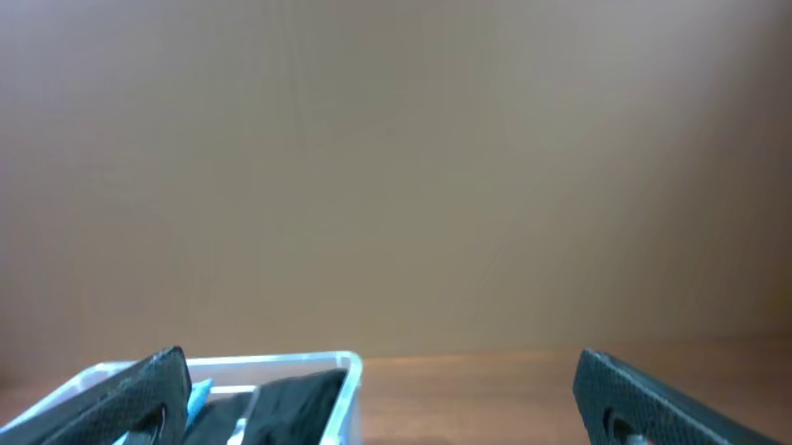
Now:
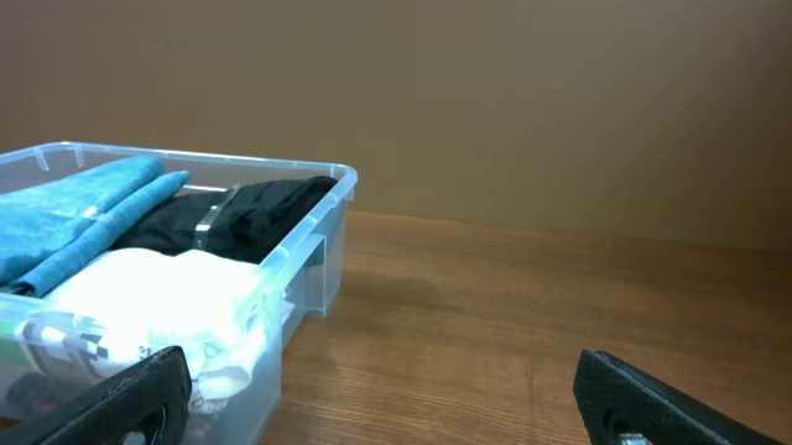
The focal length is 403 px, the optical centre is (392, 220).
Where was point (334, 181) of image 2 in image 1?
[342, 375]
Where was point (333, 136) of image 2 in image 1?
[334, 299]
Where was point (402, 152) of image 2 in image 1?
[399, 303]
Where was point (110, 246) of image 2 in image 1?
out of view
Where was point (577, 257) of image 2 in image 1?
hidden
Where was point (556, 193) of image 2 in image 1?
[547, 314]
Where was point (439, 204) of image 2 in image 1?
[443, 342]
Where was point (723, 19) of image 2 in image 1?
[643, 154]
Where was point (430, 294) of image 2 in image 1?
out of view
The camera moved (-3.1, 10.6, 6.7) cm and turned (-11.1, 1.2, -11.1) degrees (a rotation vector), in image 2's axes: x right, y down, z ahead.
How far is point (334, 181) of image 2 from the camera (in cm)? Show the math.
Same point in image 1: (342, 375)
Lens distortion: small
With the camera's turn undone = (342, 375) rotated by (11.1, -1.2, 11.1) degrees = (316, 279)
Disparity in y = 279 - 181 = 98 px
Pixels from centre = 279 - 220 = 59 px
Depth = (focal length × move down - pixels from centre × move ahead) / disparity = (403 × 10.6 - 59 × 6.7) / 98 = (4271.8 - 395.3) / 98 = 3876.5 / 98 = 39.6 cm
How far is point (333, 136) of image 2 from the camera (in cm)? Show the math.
Same point in image 1: (334, 299)
Lens distortion: small
With the camera's turn undone = (334, 299) rotated by (11.1, -1.2, 11.1) degrees = (320, 207)
Disparity in y = 207 - 136 = 71 px
Pixels from centre = 207 - 220 = -13 px
Depth = (focal length × move down - pixels from centre × move ahead) / disparity = (403 × 10.6 - (-13) × 6.7) / 71 = (4271.8 - (-87.1)) / 71 = 4358.9 / 71 = 61.4 cm
